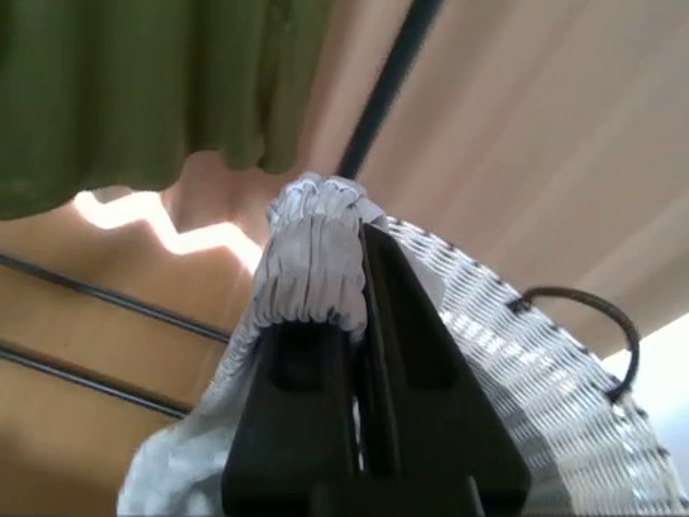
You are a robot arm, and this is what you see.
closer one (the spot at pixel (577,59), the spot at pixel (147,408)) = the spot at pixel (577,59)
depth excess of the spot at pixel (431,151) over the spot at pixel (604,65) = 13.0 centimetres
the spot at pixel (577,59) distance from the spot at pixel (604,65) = 3.6 centimetres
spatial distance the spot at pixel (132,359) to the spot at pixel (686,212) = 90.9 centimetres
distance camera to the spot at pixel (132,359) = 77.1 centimetres
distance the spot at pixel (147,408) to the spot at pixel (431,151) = 60.3 centimetres
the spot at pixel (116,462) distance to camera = 70.1 centimetres
